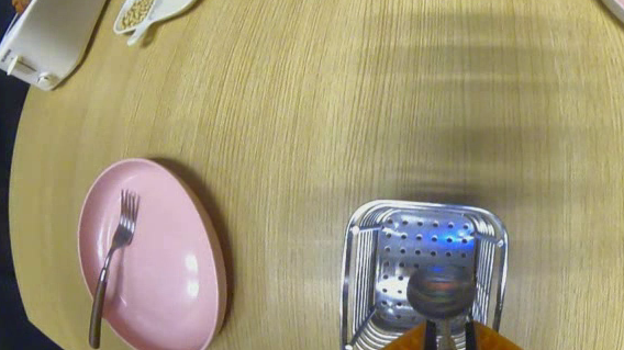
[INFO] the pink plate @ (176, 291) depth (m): 0.31
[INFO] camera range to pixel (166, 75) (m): 0.36
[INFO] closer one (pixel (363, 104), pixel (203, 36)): pixel (363, 104)
